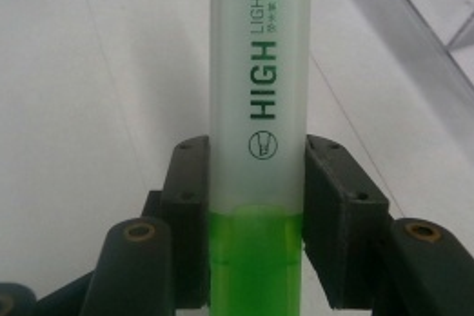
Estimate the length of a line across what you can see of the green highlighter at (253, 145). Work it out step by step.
True span: about 2.0 cm
Edge pixels: (211, 145), (304, 146)
Span in the image = sqrt((304 - 211)^2 + (146 - 145)^2) = 93 px
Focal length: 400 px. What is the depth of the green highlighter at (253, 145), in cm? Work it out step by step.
Depth = focal length * true span / span in the image = 400 * 2.0 / 93 = 8.6 cm
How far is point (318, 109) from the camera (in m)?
0.175
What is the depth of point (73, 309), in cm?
6.5
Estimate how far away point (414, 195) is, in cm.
15.8
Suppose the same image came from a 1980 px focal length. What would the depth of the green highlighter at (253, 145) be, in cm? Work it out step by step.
Depth = focal length * true span / span in the image = 1980 * 2.0 / 93 = 42.6 cm
